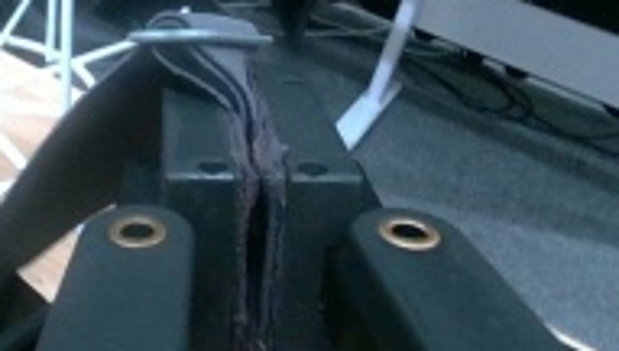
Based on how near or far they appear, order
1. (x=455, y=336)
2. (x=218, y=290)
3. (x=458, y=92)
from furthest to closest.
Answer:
(x=458, y=92) > (x=218, y=290) > (x=455, y=336)

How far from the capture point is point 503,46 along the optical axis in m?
1.72

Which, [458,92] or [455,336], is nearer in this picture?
[455,336]

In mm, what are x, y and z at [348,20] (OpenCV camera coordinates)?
(114, -481, 2226)

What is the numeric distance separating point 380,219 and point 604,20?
2009mm

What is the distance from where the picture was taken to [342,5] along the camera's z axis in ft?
7.46

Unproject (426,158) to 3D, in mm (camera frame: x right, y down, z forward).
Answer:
(268, -49, 1800)

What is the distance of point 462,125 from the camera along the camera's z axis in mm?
1963

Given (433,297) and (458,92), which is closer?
(433,297)

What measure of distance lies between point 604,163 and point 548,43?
459 mm

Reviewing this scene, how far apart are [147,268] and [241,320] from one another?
0.88 inches

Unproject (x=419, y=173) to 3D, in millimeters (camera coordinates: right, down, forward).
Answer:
(245, -9, 1746)

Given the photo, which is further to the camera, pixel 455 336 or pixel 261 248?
pixel 261 248

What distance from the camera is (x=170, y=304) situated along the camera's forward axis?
6.3 centimetres

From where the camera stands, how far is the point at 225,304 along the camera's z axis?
0.09 m

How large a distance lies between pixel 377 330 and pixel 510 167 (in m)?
1.86

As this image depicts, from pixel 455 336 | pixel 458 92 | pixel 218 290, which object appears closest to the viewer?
pixel 455 336

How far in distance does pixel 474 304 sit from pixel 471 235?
1580 millimetres

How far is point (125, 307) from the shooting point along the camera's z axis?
6.1cm

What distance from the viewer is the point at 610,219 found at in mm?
1807

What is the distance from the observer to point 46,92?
1.882ft

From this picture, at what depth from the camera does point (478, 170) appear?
1.82 metres
